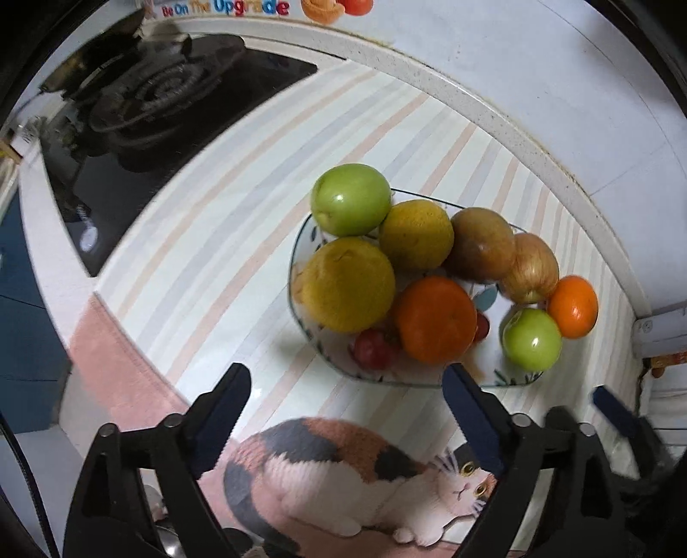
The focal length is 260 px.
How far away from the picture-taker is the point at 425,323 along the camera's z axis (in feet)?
0.543

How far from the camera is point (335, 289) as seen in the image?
155 mm

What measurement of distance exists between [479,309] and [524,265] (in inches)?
2.43

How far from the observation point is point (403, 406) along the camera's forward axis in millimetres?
206

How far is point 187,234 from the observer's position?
0.701 ft

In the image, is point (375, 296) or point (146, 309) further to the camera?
point (146, 309)

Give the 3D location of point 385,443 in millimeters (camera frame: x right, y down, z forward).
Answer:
(34, 130, 197)

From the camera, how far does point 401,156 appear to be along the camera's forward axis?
26.1cm

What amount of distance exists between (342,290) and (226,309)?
0.365 ft

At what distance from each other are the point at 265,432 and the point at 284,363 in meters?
0.061

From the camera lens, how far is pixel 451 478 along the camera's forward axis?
194mm

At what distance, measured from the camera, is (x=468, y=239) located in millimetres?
181

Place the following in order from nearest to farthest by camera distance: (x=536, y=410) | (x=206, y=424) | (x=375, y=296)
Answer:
1. (x=206, y=424)
2. (x=375, y=296)
3. (x=536, y=410)

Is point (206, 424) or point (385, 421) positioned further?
point (385, 421)

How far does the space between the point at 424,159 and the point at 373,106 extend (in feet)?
0.340

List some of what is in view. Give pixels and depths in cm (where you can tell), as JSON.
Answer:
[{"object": "glass plate", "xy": [404, 382]}, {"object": "black gas stove", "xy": [142, 99]}, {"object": "cat-print mat", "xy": [344, 472], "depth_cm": 18.7}]

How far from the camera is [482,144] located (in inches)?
11.36

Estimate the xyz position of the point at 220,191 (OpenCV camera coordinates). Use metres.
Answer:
(-0.123, -0.099, 0.227)
